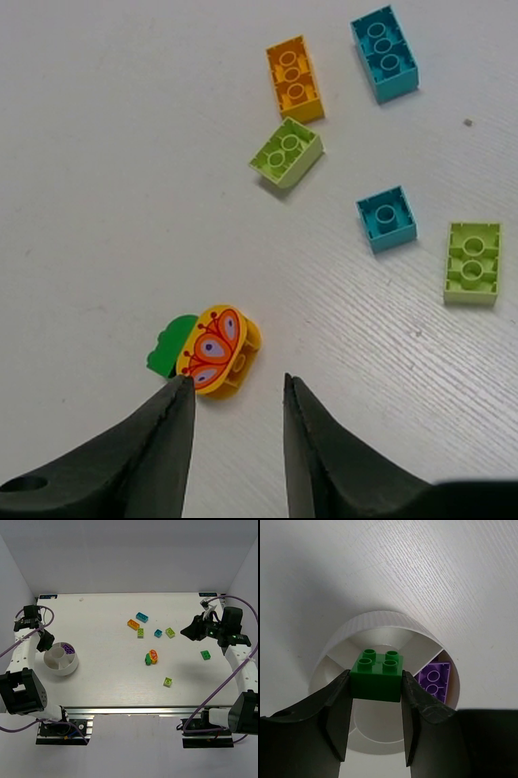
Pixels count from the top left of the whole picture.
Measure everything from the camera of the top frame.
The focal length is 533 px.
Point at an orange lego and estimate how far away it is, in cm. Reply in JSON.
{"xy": [292, 77], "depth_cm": 41.3}
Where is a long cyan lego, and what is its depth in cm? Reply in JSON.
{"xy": [384, 53], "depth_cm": 38.5}
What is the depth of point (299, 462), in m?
0.102
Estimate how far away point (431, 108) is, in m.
0.386
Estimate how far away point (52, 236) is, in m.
0.468
